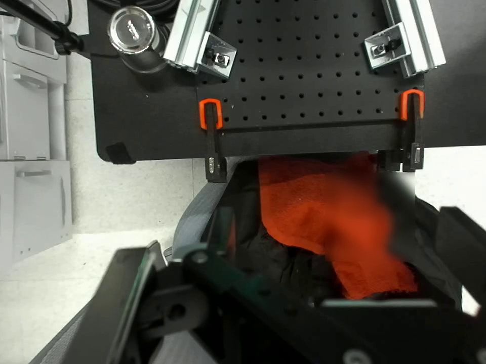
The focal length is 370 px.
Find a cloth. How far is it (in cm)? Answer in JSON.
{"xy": [324, 215], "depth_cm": 54.6}
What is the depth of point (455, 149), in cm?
130.0
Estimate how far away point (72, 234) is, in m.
1.28
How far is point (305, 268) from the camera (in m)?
0.71
